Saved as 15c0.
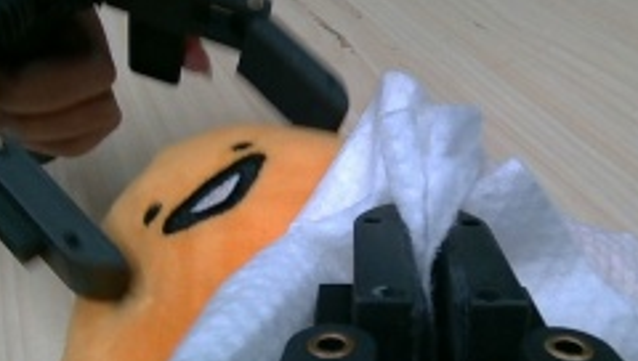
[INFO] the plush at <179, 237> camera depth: 117 millimetres
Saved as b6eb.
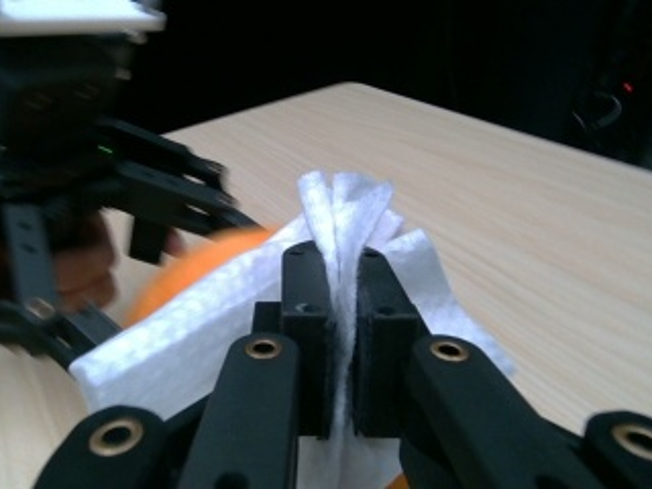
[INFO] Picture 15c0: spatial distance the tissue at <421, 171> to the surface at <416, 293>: 32 millimetres
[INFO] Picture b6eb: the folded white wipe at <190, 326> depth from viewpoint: 97 millimetres
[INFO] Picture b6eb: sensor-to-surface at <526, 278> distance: 316 millimetres
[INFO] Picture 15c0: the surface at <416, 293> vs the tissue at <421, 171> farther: the tissue at <421, 171>
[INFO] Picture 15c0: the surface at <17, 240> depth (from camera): 128 millimetres
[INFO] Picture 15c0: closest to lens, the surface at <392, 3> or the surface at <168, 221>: the surface at <168, 221>
